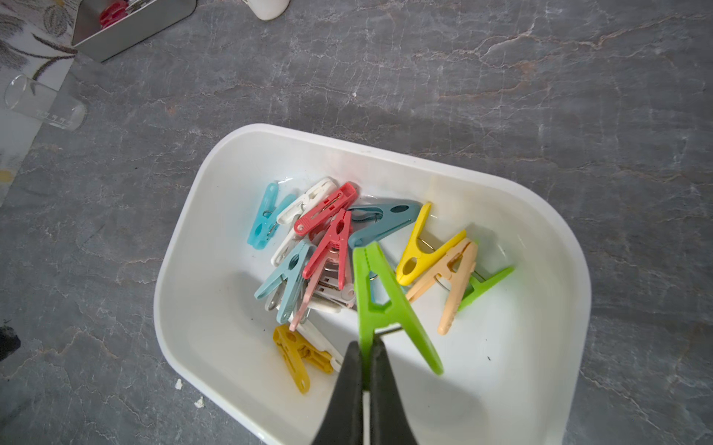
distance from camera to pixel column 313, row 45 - 10.6 in
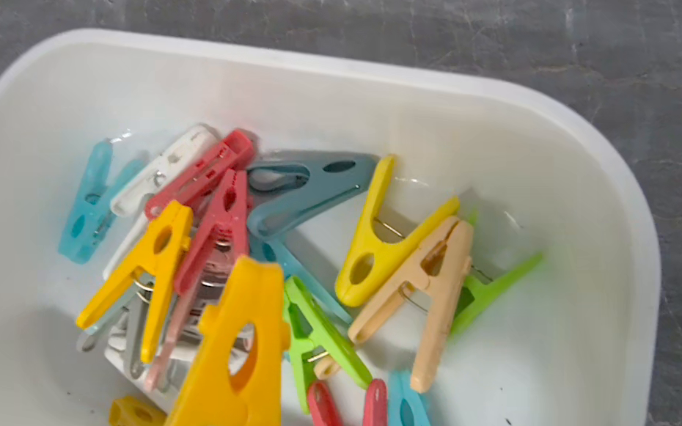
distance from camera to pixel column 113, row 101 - 8.5 in
